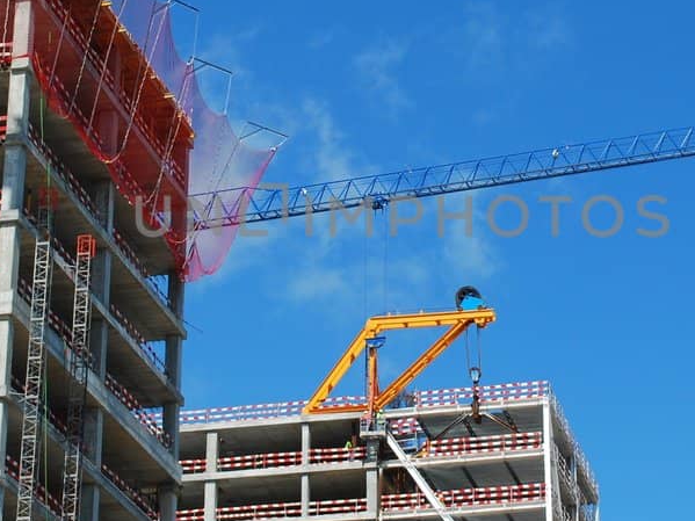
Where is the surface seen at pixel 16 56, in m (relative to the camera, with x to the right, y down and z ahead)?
(-11.17, -6.90, 77.63)

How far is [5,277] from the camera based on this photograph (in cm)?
7435

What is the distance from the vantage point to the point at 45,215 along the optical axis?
257 feet

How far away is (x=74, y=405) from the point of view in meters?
77.8

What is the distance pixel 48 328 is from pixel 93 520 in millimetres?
7078

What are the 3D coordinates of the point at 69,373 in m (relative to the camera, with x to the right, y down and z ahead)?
(-9.38, 3.78, 77.57)

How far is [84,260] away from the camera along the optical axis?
80113 mm

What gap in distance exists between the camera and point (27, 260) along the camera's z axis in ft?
256

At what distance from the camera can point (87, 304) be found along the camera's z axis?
78702 mm

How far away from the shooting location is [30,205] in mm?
79047

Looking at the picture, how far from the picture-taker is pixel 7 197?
2967 inches

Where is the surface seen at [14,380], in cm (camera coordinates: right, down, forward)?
(-1087, 389, 7523)

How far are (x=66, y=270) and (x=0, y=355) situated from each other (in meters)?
6.31

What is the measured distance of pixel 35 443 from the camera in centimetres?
7262
